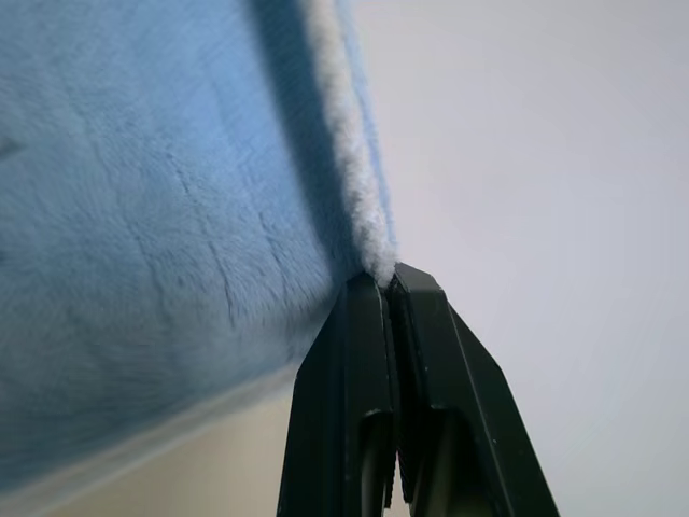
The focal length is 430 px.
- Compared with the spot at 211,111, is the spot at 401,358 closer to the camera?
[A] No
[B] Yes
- [B]
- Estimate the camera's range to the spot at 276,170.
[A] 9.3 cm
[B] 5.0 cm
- [A]
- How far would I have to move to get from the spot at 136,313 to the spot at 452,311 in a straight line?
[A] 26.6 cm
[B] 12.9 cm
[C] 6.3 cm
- [C]
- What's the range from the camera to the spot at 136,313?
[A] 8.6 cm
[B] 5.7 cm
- [A]
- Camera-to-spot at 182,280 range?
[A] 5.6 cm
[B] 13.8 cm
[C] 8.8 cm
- [C]
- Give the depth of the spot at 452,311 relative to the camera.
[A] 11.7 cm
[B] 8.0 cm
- [B]
